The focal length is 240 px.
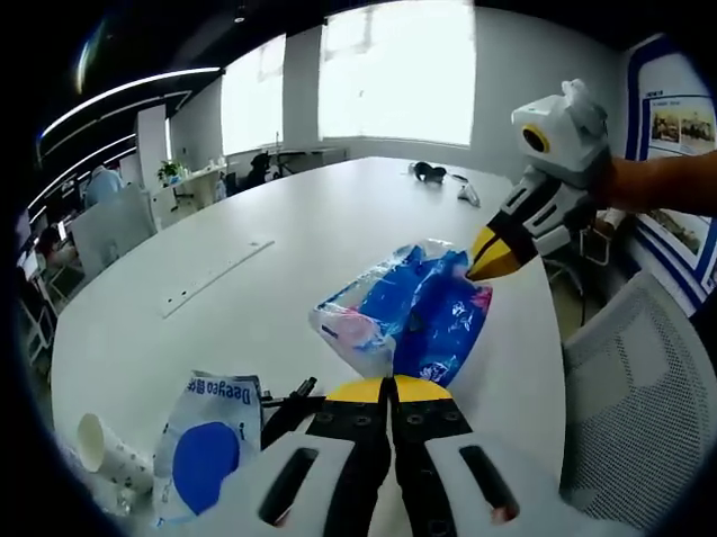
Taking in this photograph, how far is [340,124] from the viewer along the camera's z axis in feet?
7.87

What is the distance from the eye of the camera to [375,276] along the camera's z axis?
7.76 inches

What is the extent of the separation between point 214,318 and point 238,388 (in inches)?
6.21

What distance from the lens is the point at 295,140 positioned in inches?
106.42

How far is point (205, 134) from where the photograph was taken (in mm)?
3484

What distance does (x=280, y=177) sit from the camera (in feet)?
9.16

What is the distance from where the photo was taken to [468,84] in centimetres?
155.8

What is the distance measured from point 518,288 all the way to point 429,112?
224.7cm

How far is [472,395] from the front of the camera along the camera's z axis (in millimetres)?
198

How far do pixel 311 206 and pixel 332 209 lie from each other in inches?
3.32

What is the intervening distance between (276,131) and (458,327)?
11.714ft

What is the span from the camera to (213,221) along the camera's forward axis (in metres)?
0.68

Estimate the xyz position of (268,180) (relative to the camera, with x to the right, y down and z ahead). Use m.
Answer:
(-1.097, -1.052, 2.589)

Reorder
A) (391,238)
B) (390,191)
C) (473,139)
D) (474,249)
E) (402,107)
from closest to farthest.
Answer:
(474,249) < (391,238) < (390,191) < (473,139) < (402,107)

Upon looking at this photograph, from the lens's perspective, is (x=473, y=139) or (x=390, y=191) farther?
(x=473, y=139)

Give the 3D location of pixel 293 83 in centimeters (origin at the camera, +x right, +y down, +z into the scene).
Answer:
(-89.6, -235.5, 228.9)

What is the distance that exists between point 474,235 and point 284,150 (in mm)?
2953

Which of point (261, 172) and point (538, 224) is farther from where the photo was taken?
point (261, 172)

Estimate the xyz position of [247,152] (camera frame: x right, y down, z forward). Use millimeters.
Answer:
(-1379, -1402, 2422)

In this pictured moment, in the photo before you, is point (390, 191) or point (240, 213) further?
point (390, 191)

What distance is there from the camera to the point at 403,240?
49.5cm

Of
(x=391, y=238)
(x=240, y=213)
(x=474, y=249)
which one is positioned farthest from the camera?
(x=240, y=213)

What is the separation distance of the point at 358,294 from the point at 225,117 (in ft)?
15.32
